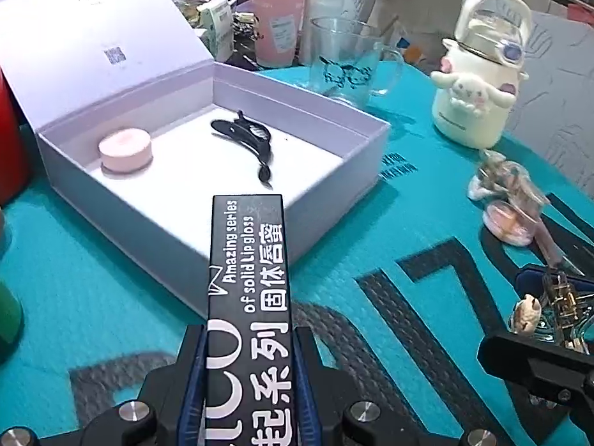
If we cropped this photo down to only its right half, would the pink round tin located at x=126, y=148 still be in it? No
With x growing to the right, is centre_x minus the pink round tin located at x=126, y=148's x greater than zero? Yes
